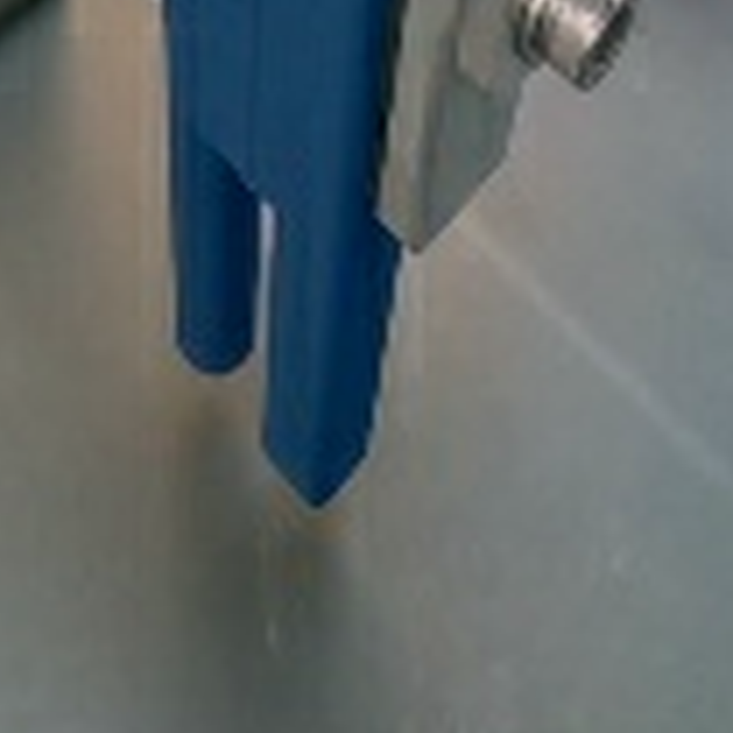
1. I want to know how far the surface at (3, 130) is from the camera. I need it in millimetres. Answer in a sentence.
The surface at (3, 130) sits 232 mm from the camera.
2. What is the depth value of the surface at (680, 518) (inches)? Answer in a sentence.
The distance from the camera to the surface at (680, 518) is 8.4 in.
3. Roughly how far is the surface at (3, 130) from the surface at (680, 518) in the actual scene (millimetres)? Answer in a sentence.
The actual distance between the surface at (3, 130) and the surface at (680, 518) is close to 150 mm.
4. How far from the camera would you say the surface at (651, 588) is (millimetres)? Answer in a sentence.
Looking through the camera, the surface at (651, 588) is about 207 mm away.
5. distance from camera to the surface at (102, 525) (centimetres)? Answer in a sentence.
The depth of the surface at (102, 525) is 20.0 cm.
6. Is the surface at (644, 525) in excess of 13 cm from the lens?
yes
